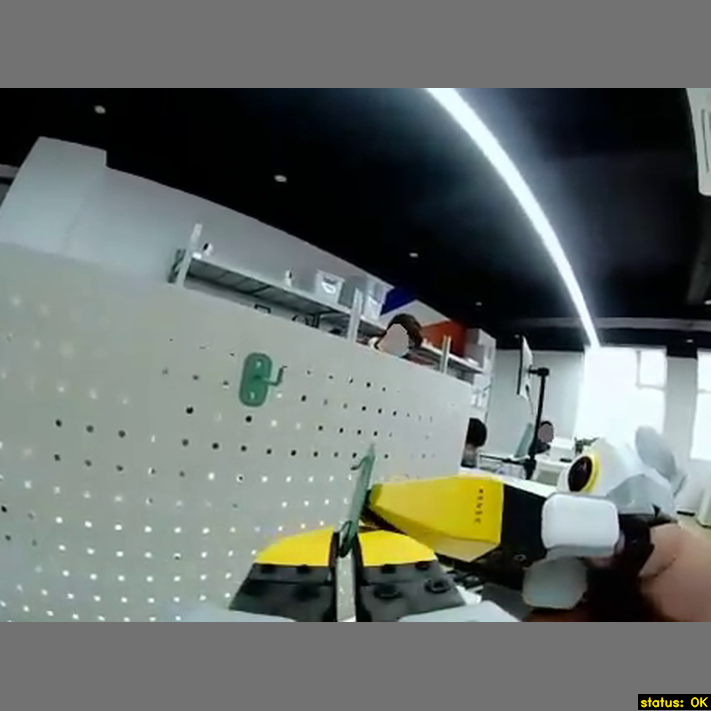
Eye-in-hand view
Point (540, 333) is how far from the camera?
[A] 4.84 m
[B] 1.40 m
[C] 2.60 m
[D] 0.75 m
[A] 4.84 m
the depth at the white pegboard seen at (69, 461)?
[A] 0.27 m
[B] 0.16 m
[B] 0.16 m
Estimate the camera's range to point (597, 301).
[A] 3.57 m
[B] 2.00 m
[A] 3.57 m
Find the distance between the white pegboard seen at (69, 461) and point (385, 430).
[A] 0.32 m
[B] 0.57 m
[A] 0.32 m
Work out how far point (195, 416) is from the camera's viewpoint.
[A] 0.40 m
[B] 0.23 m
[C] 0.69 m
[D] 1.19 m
[B] 0.23 m
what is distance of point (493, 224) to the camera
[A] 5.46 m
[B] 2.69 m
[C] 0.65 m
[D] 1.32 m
[B] 2.69 m
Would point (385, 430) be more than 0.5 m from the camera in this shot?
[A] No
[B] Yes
[A] No
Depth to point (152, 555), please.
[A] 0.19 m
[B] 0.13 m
[A] 0.19 m
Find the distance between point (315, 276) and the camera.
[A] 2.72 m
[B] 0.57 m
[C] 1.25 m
[A] 2.72 m
